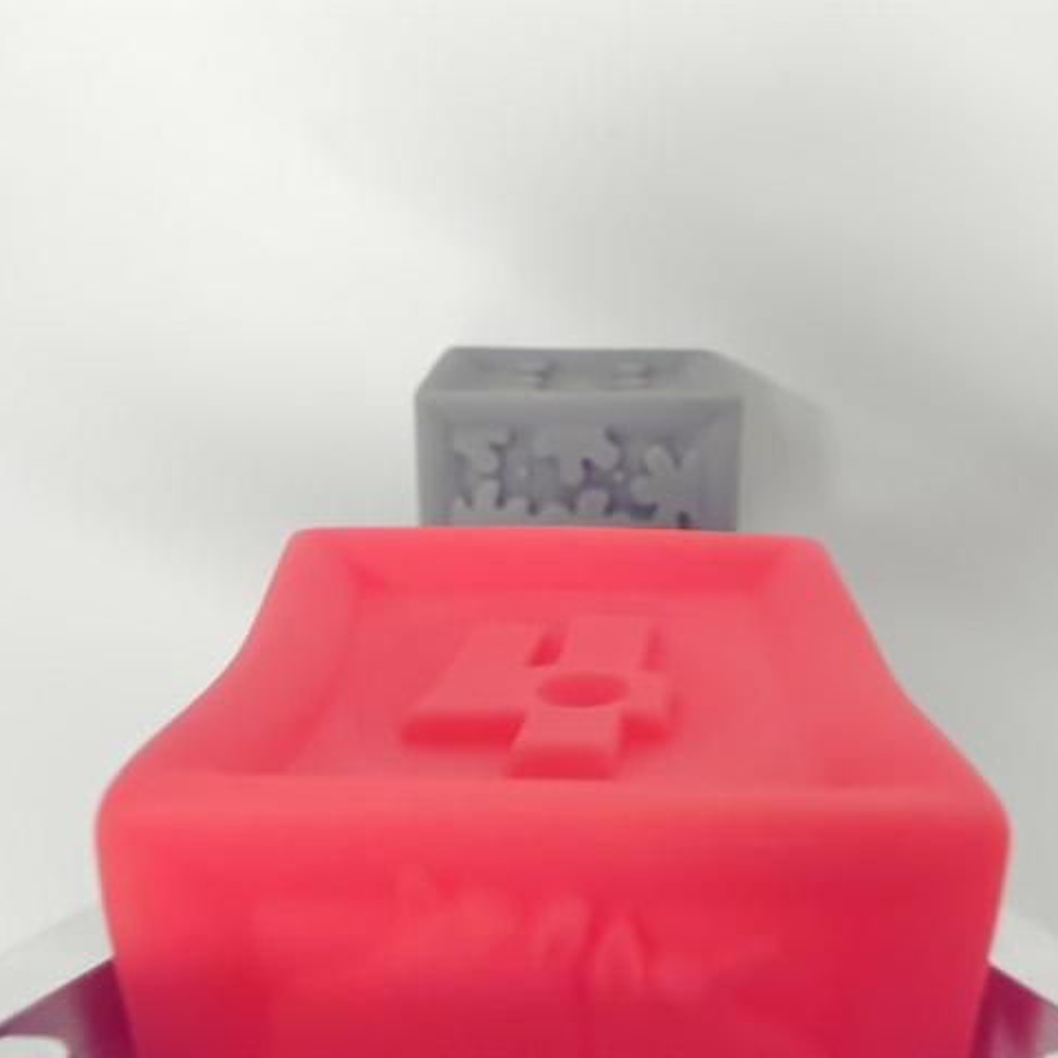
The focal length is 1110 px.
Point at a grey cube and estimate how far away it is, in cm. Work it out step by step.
Pixel: (532, 435)
Edges: (417, 434), (738, 439)
Span in the image = √((738 − 417)² + (439 − 434)²) = 321 px
Actual span ≈ 5.4 cm
Depth = focal length × actual span ÷ span in the image = 1110 × 5.4 ÷ 321 = 18.7 cm
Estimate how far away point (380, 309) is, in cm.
23.2
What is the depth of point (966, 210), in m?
0.226
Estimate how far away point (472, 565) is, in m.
0.106
